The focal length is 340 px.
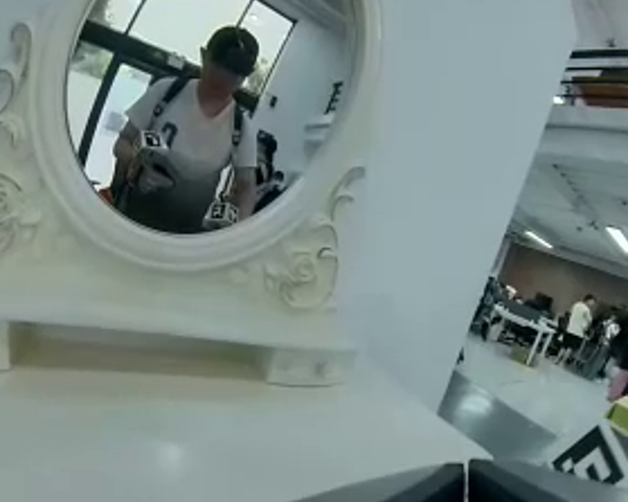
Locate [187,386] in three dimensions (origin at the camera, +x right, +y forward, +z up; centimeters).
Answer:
(-20.3, 53.0, -19.7)

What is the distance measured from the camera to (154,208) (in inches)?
22.97

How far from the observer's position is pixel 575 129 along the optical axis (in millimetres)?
2334

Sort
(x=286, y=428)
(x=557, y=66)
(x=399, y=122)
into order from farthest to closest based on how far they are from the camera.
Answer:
(x=557, y=66)
(x=399, y=122)
(x=286, y=428)

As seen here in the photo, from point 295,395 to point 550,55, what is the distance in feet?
3.983

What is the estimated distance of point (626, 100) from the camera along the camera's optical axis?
1.982 m

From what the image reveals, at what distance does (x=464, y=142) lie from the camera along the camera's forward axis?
800mm

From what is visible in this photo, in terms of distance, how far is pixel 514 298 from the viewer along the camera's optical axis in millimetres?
4418

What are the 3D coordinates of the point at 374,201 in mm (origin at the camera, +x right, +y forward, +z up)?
(124, 729, 107)

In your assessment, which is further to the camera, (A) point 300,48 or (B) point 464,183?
(B) point 464,183

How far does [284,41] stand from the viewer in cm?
60.1

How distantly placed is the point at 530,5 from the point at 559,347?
5.016m

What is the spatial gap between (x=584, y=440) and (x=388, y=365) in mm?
724

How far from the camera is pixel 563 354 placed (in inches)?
156.52

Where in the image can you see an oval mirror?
[208,88]

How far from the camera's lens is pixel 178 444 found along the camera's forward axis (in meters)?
0.398

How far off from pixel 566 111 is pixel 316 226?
9.749ft

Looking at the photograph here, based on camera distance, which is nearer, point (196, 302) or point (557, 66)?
point (196, 302)
